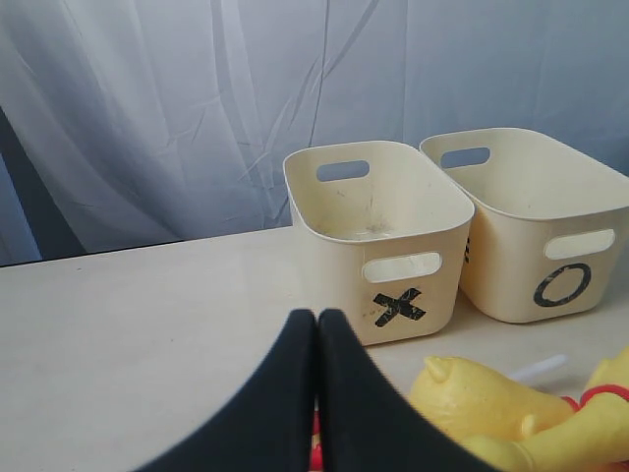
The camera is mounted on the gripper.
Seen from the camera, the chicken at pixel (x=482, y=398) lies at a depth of 33.0 cm.
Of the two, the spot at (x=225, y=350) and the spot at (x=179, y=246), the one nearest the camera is the spot at (x=225, y=350).
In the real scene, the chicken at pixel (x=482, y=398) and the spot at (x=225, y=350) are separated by 28.8 cm, point to point.
